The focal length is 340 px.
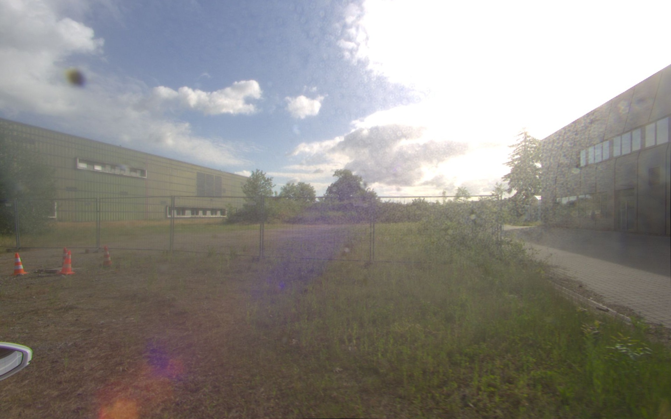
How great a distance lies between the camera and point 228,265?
352 inches

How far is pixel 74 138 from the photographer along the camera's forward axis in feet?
132

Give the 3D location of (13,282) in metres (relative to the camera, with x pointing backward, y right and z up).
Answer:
(-7.09, -6.67, -1.34)

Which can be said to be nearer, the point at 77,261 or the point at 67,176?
the point at 77,261

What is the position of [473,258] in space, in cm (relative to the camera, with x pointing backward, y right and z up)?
(-893, 359, -108)

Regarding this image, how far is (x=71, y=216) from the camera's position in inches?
1561

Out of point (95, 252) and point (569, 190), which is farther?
point (569, 190)

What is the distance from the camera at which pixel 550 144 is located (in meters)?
38.0

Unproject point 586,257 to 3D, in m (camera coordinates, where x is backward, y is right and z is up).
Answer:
(-11.95, 8.75, -1.39)

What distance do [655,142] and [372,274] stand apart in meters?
26.1

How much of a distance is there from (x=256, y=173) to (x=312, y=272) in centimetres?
4512

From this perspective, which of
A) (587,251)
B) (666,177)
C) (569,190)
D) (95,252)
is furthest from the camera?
(569,190)

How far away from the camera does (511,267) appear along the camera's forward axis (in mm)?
8026

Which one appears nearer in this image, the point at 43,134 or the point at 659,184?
the point at 659,184

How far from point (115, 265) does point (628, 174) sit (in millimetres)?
31347

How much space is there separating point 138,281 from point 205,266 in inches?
77.1

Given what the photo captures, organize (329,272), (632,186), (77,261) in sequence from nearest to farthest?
(329,272), (77,261), (632,186)

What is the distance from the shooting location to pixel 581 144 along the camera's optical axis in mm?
31320

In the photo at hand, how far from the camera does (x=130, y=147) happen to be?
47938 mm

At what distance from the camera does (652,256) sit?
1188cm

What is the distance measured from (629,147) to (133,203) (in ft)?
184

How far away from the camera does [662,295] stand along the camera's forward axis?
6.39 metres

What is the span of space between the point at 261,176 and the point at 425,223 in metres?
29.6
